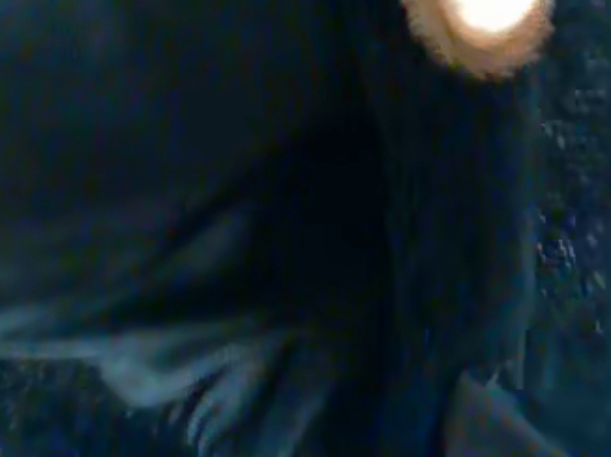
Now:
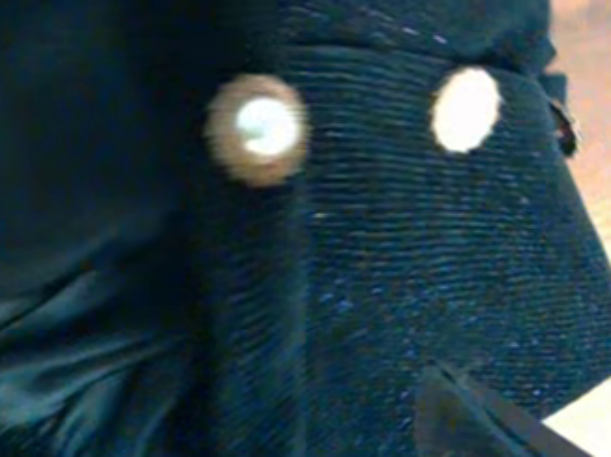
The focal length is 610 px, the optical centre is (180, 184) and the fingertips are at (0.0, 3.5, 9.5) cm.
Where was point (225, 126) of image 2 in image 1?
out of view
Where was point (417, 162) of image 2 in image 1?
out of view
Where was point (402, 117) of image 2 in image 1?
out of view
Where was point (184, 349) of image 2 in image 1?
[341, 333]
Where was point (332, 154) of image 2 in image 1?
[584, 44]
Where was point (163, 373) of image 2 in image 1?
[315, 362]
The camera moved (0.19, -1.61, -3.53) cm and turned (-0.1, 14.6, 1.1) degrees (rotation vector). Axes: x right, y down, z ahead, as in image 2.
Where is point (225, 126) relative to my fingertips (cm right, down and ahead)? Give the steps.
Same point in image 1: out of view, so can't triangulate
Depth by eye ≈ 12.9 cm
Right of the camera = (x - centre x) · depth / focal length = (225 - 180) · 12.9 / 610 = 1.0 cm
Down from the camera = (y - centre y) · depth / focal length = (126 - 184) · 12.9 / 610 = -1.2 cm
Offset = (right, down, depth) - fingertips = (1.0, -1.2, 12.9) - (0.0, 3.5, 9.5) = (1.0, -4.7, 3.4) cm
Between the fingers? no
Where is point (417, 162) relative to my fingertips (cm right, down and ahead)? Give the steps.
Same point in image 1: out of view, so can't triangulate
Depth by eye ≈ 16.0 cm
Right of the camera = (x - centre x) · depth / focal length = (417 - 180) · 16.0 / 610 = 6.2 cm
Down from the camera = (y - centre y) · depth / focal length = (162 - 184) · 16.0 / 610 = -0.6 cm
Offset = (right, down, depth) - fingertips = (6.2, -0.6, 16.0) - (0.0, 3.5, 9.5) = (6.2, -4.1, 6.5) cm
Between the fingers? no
